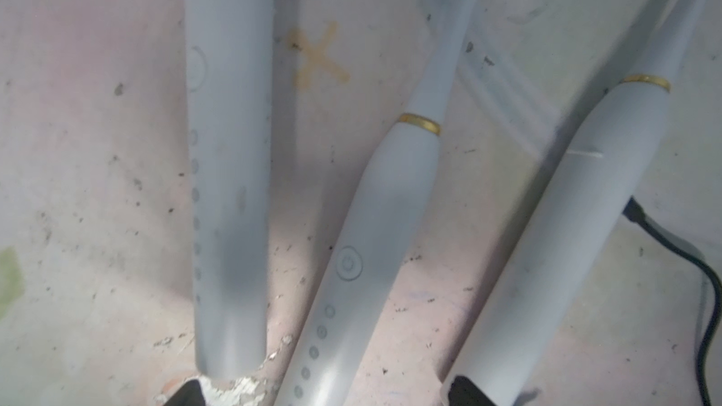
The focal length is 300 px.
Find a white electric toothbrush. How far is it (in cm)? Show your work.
Pixel: (395, 186)
Opposite edges: (360, 180), (425, 205)
Apparent size = sqrt((425 - 360)**2 + (205 - 180)**2) = 70 px
True size ~ 2.4 cm
Distance from the camera = focal length * true size / apparent size = 300 * 2.4 / 70 = 10.3 cm
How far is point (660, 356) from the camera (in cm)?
15.6
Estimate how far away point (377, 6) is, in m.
0.103
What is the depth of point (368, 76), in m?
0.107
